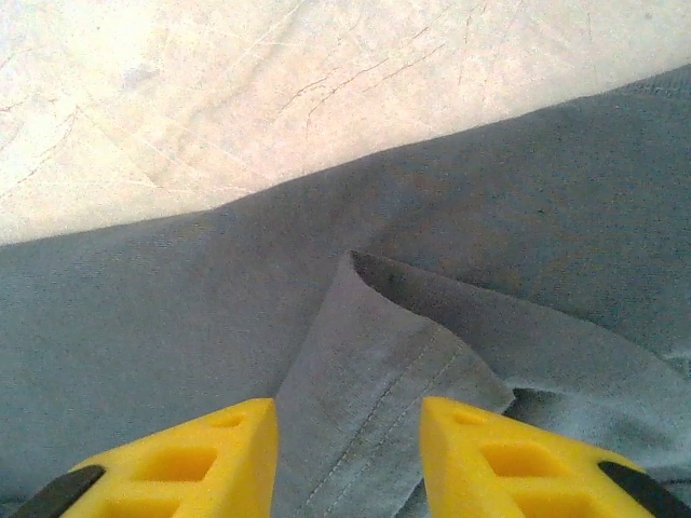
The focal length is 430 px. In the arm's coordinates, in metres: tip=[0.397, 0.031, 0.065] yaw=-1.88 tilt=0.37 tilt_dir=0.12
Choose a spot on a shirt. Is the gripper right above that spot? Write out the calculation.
Shirt: pixel (373, 357)
Spot straight below the gripper: (362, 370)
Error right in the image ≈ 0.003 m
Error up in the image ≈ 0.003 m
Image right, in the arm's axes = (cos(yaw), sin(yaw)) = (cos(-1.88), sin(-1.88)) = (-0.304, -0.953)
Image up, in the arm's axes = (-sin(yaw), cos(yaw)) = (0.953, -0.304)
Move = error right × image right + error up × image up = 0.003 × (-0.304, -0.953) + 0.003 × (0.953, -0.304) = (0.002, -0.004) m
Goal = tip + move = (0.397, 0.031) + (0.002, -0.004) = (0.399, 0.027) m
Distance to move = √(0.002² + (-0.004)²) = 0.004 m
Lined up (within 0.02 m)? 0.004 < 0.02, so yes
